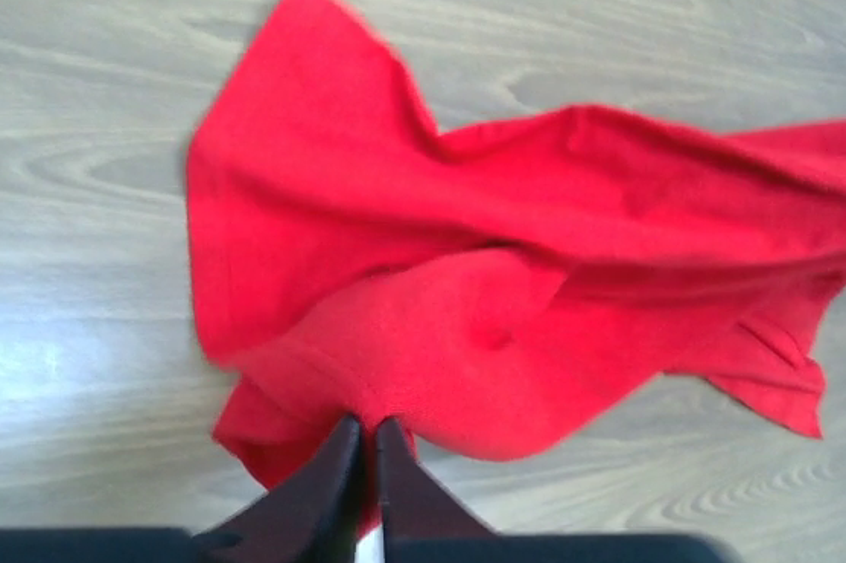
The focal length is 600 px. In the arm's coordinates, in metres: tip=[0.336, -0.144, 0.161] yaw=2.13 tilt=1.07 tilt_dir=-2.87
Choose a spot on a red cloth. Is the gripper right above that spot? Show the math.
Red cloth: pixel (478, 283)
Where the gripper would land: (253, 427)
Error right in the image ≈ 0.113 m
Error up in the image ≈ 0.072 m
Image right, in the arm's axes = (cos(yaw), sin(yaw)) = (cos(2.13), sin(2.13)) = (-0.531, 0.848)
Image up, in the arm's axes = (-sin(yaw), cos(yaw)) = (-0.848, -0.531)
Move = error right * image right + error up * image up = 0.113 * (-0.531, 0.848) + 0.072 * (-0.848, -0.531) = (-0.121, 0.058) m
Goal = tip + move = (0.336, -0.144) + (-0.121, 0.058) = (0.215, -0.086) m
Distance to move = sqrt((-0.121)^2 + 0.058^2) = 0.134 m
Lined up (within 0.02 m)? 0.134 >= 0.02, so no
